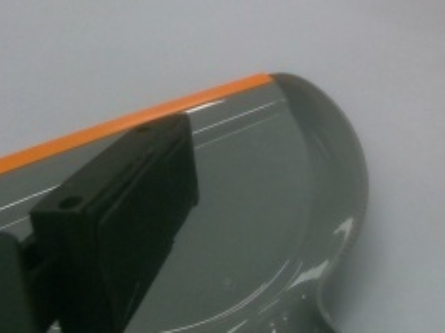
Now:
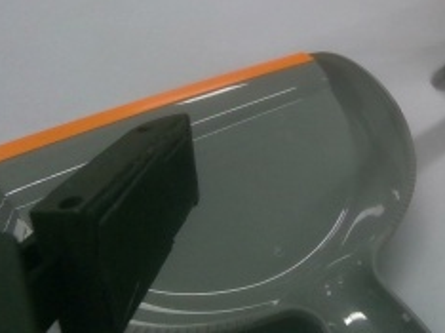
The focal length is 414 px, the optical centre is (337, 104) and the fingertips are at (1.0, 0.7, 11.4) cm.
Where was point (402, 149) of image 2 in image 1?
[357, 173]
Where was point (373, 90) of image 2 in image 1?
[330, 111]
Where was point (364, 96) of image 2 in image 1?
[323, 116]
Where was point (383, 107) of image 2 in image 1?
[341, 128]
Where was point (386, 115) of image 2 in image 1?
[345, 135]
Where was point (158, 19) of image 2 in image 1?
[120, 41]
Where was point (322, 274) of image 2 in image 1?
[267, 312]
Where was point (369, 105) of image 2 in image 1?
[329, 124]
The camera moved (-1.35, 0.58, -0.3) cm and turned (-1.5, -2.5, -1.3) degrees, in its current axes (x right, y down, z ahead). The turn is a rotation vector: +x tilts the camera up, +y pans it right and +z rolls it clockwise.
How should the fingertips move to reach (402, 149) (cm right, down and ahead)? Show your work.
In image 1: (357, 173)
Lens distortion: small
Corrected for the turn = (357, 173) rotated by (1.5, 2.5, 1.3) degrees = (374, 163)
Disparity in x = 374 - 402 = -28 px
Pixels from centre = 374 - 337 = 37 px
Depth = (focal length * move right - pixels from centre * move ahead) / disparity = (414 * (-1.35) - 37 * (-0.3)) / (-28) = (-558.9 - (-11.1)) / (-28) = -547.8 / (-28) = 19.6 cm
Right of the camera = (x - centre x) * depth / focal length = (402 - 337) * 19.6 / 414 = 3.1 cm
Down from the camera = (y - centre y) * depth / focal length = (149 - 104) * 19.6 / 414 = 2.1 cm
From the fingertips = (right, down, depth) - fingertips = (3.1, 2.1, 19.6) - (1.0, 0.7, 11.4) = (2.1, 1.4, 8.2) cm
Would closing now pinch that exact spot? no
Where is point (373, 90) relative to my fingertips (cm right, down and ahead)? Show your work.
In image 1: (330, 111)
Lens distortion: small
Corrected for the turn = (330, 111) rotated by (1.5, 2.5, 1.3) degrees = (348, 100)
Disparity in x = 348 - 373 = -25 px
Pixels from centre = 348 - 337 = 11 px
Depth = (focal length * move right - pixels from centre * move ahead) / disparity = (414 * (-1.35) - 11 * (-0.3)) / (-25) = (-558.9 - (-3.3)) / (-25) = -555.6 / (-25) = 22.2 cm
Right of the camera = (x - centre x) * depth / focal length = (373 - 337) * 22.2 / 414 = 1.9 cm
Down from the camera = (y - centre y) * depth / focal length = (90 - 104) * 22.2 / 414 = -0.8 cm
From the fingertips = (right, down, depth) - fingertips = (1.9, -0.8, 22.2) - (1.0, 0.7, 11.4) = (0.9, -1.5, 10.8) cm
Would closing now pinch that exact spot? no
